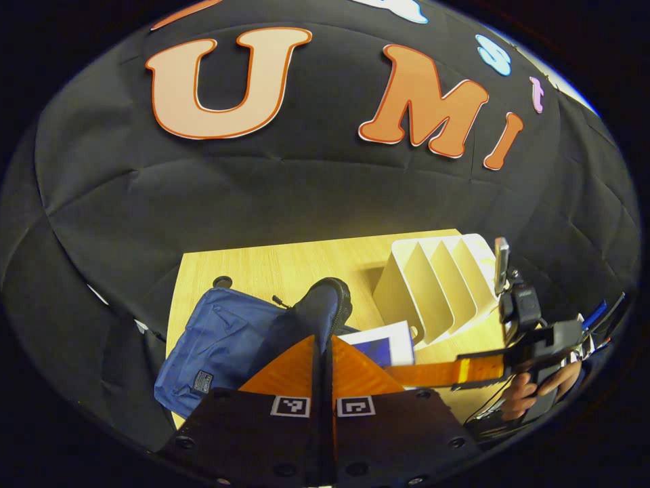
What's the camera's distance to the rack at (432, 285)?
A. 45.4 centimetres
B. 28.1 centimetres
A. 45.4 centimetres
How far does the surface at (461, 230) lie from the point of view of this shot?
A. 591.7 centimetres
B. 172.4 centimetres
C. 319.4 centimetres
D. 93.0 centimetres
D. 93.0 centimetres
what is distance of the surface at (339, 214) to the camera
A. 307.0 centimetres
B. 65.3 centimetres
C. 30.1 centimetres
D. 141.6 centimetres
B. 65.3 centimetres
is the surface at (338, 340) nearer to camera compared to the surface at (292, 389)
A. Yes
B. No
B. No
